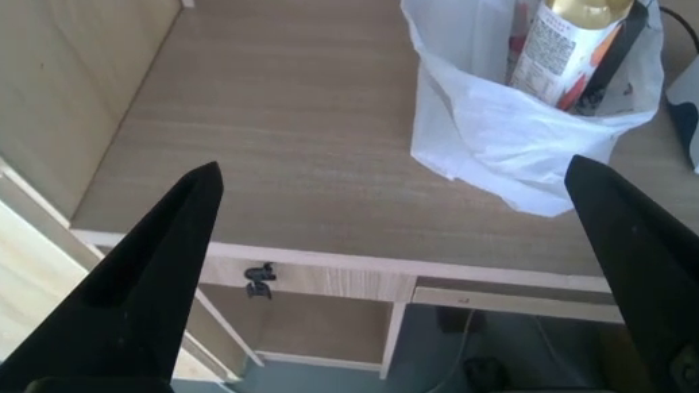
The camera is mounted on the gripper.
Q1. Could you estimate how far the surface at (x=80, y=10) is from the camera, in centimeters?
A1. 38.1 centimeters

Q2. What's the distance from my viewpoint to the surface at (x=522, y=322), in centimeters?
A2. 103.6 centimeters

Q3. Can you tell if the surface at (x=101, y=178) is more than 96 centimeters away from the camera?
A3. no

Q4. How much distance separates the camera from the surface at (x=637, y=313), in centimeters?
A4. 9.8 centimeters

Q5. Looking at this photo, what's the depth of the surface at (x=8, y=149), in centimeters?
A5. 32.0 centimeters

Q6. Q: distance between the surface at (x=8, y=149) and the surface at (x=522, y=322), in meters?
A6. 1.011 meters

